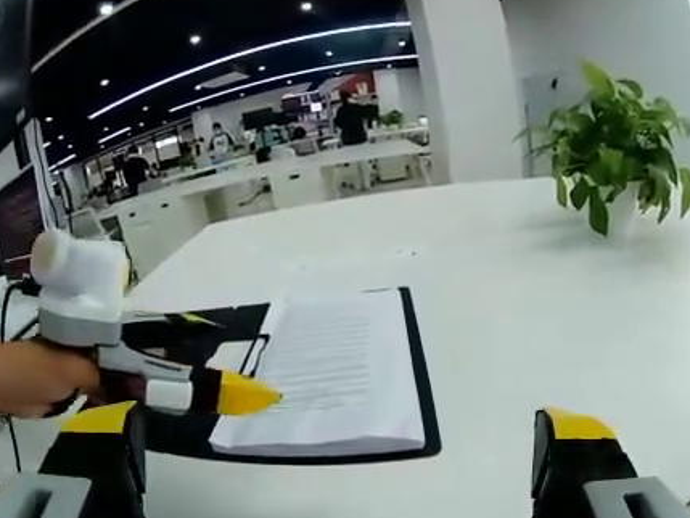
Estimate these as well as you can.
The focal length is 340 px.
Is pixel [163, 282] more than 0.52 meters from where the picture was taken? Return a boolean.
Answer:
True
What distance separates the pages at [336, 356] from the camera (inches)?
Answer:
Roughly 16 inches from the viewpoint.
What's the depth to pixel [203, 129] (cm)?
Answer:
Roughly 550 centimeters.
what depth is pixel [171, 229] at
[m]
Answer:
Estimated at 2.56 meters.
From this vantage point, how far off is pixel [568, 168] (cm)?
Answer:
Approximately 60 centimeters.
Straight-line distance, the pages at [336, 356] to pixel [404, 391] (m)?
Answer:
Estimated: 0.10 meters.
